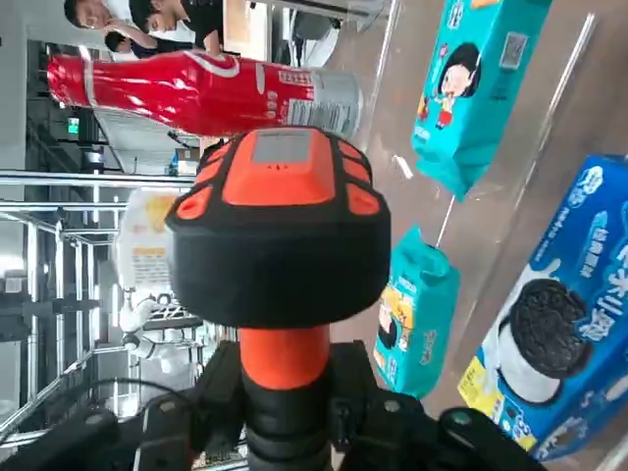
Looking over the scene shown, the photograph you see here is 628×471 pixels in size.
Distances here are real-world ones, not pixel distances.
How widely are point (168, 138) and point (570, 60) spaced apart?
19.875 feet

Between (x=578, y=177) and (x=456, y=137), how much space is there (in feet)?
0.201

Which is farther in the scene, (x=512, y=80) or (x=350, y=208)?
(x=512, y=80)

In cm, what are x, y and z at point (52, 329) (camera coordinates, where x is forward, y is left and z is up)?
(397.2, 279.5, -94.8)

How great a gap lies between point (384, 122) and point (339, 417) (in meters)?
0.477

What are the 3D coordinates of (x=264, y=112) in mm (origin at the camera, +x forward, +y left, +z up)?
(238, 33, 80)

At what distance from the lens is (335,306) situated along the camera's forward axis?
8.5 centimetres

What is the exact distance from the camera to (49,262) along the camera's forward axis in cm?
355.5

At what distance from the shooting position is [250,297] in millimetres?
82

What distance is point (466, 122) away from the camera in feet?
0.654

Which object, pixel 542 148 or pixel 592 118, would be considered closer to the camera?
pixel 592 118

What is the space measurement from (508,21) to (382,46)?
15.04 inches

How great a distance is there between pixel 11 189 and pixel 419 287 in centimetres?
522.1

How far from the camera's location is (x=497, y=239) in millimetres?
333

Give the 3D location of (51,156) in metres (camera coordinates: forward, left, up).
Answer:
(5.370, 3.792, 1.187)

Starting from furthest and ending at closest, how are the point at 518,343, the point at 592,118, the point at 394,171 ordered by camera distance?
the point at 394,171 > the point at 592,118 > the point at 518,343

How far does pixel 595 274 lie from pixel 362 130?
16.7 cm

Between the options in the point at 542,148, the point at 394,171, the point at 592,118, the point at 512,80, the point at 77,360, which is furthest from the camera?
the point at 77,360

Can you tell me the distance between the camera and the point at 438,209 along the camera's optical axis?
417 millimetres

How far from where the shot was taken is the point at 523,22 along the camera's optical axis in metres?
0.182

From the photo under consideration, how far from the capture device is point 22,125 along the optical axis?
4.364 m

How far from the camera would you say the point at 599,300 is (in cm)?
17.4

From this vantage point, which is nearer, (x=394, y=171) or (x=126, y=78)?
(x=126, y=78)
